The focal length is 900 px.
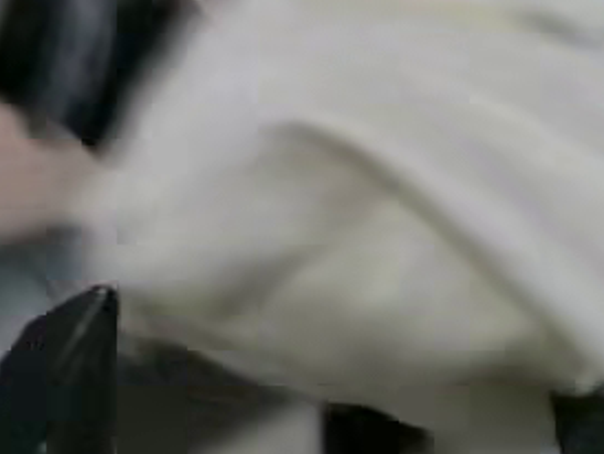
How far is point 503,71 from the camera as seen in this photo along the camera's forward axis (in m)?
0.100

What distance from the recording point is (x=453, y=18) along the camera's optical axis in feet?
0.378

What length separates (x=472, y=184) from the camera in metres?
0.088

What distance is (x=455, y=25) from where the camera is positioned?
113 mm

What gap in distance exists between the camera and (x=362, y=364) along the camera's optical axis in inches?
3.76

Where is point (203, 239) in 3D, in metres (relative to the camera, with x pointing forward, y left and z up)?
(0.104, 0.012, -0.001)

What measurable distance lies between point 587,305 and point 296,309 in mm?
30

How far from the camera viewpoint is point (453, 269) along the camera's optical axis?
89 millimetres

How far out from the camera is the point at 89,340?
3.77 inches

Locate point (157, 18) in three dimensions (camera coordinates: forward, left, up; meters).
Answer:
(0.292, 0.048, 0.069)

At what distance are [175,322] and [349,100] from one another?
3.3 cm

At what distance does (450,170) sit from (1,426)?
0.050m

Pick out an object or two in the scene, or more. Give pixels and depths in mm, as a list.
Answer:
- blanket [433, 210]: 89 mm

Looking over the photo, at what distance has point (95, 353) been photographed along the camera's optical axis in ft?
0.314
